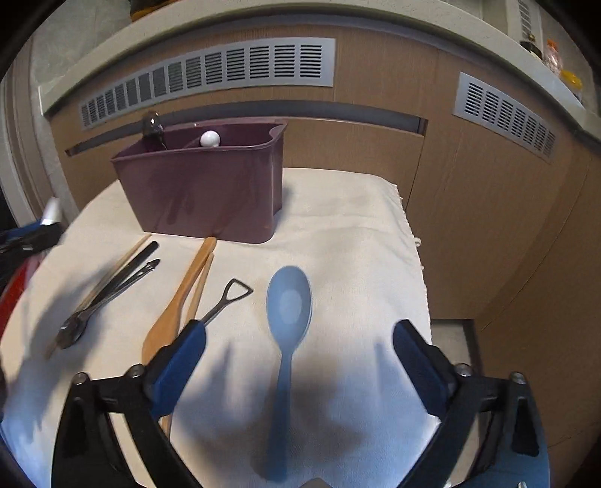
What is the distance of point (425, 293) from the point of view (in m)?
0.193

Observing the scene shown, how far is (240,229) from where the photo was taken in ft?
0.730

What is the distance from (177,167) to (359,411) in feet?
0.778

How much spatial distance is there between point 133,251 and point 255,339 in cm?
18.8

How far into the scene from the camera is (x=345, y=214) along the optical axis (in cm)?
26.4

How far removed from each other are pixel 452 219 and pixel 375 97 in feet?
0.919

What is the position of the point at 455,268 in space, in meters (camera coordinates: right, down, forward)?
(0.384, 0.033, 0.477)

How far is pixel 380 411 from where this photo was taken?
11.9cm

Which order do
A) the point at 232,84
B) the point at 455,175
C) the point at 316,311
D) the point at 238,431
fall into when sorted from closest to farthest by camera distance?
the point at 238,431
the point at 316,311
the point at 232,84
the point at 455,175

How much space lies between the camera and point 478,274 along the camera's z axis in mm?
478

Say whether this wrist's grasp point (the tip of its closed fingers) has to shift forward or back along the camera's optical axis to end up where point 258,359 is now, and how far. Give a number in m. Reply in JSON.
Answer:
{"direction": "forward", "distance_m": 0.022}

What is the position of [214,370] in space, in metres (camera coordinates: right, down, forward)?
(-0.060, 0.082, 0.143)

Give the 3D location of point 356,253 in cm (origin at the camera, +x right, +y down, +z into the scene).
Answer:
(5.5, -0.1, 21.7)

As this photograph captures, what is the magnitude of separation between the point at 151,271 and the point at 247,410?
0.549ft

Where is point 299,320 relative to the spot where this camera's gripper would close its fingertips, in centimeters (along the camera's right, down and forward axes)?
(-0.1, 1.2, 3.8)

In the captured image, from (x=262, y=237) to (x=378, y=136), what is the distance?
0.245 meters

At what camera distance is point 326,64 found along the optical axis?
244 millimetres

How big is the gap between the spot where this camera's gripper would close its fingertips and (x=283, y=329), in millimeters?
43

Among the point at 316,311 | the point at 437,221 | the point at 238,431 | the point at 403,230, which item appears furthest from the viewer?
the point at 437,221

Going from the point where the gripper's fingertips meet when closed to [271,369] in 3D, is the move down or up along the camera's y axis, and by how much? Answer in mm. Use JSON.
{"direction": "down", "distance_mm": 43}

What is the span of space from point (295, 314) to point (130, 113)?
48.2cm

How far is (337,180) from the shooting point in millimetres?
327

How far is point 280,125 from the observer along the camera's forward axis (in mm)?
200

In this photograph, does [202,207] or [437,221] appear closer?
[202,207]

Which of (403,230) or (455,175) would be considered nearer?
(403,230)

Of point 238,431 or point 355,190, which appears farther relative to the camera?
point 355,190

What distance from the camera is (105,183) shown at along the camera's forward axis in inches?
16.58
